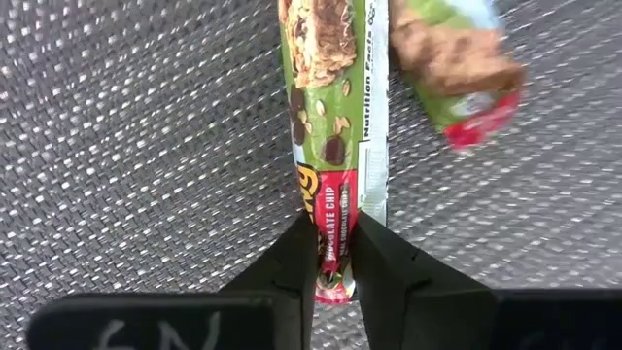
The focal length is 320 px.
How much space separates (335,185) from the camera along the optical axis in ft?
0.295

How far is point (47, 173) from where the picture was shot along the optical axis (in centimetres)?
11.2

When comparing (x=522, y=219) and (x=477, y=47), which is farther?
(x=522, y=219)

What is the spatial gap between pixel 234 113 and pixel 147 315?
0.299ft

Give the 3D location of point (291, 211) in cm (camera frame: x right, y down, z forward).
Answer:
(-0.7, 1.5, 12.3)

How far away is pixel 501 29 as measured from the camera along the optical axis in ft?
0.401

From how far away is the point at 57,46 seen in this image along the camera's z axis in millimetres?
107

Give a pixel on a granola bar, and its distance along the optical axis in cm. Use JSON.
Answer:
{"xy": [334, 117], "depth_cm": 8.6}

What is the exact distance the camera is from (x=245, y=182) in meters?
0.120

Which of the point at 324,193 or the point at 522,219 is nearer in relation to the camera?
the point at 324,193

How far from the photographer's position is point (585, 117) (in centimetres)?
13.1

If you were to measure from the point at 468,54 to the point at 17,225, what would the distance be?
0.164m

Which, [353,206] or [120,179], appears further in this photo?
[120,179]

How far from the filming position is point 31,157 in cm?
11.1

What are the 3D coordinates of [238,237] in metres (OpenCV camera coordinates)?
(-0.027, 0.025, 0.122)

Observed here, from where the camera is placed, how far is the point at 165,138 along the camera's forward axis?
115 millimetres

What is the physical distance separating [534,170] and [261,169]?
11.3cm
